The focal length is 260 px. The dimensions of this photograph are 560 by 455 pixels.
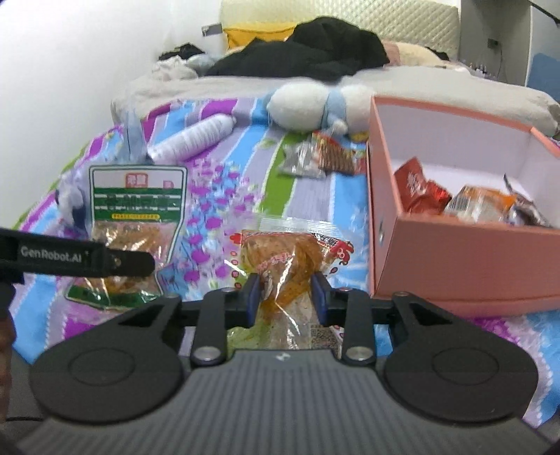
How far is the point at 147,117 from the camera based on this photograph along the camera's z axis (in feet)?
2.13

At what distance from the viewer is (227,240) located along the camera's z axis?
1.005 ft

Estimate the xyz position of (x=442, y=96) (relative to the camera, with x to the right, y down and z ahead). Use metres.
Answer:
(0.416, -0.316, 0.542)

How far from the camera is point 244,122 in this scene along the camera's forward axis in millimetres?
576

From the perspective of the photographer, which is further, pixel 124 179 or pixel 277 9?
pixel 277 9

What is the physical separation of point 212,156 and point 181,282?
0.985 ft

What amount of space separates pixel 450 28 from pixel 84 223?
2.30m

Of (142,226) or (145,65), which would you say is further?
(145,65)

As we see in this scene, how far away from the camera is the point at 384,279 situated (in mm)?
187

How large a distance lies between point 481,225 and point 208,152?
49.0 centimetres

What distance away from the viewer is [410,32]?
4.471ft

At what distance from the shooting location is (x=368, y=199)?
351 mm

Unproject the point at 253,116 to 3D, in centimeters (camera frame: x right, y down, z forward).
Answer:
(-7.2, -23.2, 56.9)

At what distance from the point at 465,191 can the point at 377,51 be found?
0.76m

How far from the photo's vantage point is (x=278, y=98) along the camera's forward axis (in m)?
0.48

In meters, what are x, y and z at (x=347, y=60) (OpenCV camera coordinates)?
(0.222, -0.550, 0.780)

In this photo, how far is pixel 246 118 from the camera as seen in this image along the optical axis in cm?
57.2

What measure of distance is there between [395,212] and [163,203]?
188mm

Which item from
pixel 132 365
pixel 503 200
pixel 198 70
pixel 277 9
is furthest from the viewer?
pixel 277 9

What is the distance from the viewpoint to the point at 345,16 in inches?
55.17

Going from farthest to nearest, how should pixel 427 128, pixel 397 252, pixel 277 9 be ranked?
pixel 277 9, pixel 427 128, pixel 397 252

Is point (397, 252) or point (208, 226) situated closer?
point (397, 252)

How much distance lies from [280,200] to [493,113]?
2.261 feet
